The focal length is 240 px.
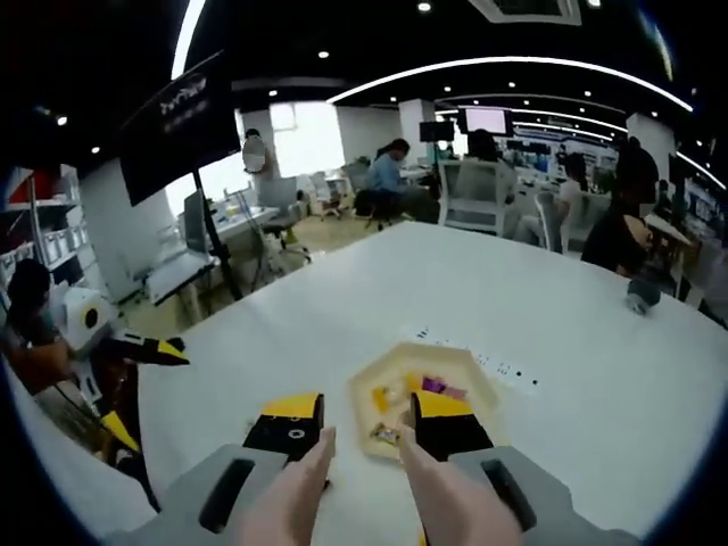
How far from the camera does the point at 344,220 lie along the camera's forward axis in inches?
165.30

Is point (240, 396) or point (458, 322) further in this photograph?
point (458, 322)

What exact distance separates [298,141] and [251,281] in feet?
11.899

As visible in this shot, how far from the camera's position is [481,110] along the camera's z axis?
6.165ft

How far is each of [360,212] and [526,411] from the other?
236.6cm

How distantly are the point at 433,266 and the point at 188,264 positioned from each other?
33.99 inches

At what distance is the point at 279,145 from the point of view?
13.700 feet

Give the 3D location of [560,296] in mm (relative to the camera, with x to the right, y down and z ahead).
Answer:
(476, 37, 457)

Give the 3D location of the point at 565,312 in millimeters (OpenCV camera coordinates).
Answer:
(449, 70, 407)

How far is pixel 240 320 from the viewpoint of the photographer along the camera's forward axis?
0.557 metres

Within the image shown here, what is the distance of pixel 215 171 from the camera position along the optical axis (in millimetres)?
3494

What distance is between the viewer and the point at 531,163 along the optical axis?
172.50 inches

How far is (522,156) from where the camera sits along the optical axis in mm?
4479

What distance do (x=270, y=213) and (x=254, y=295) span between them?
1571 mm

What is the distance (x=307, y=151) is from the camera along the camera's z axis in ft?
15.198

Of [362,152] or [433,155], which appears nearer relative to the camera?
[433,155]

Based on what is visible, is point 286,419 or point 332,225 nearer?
point 286,419
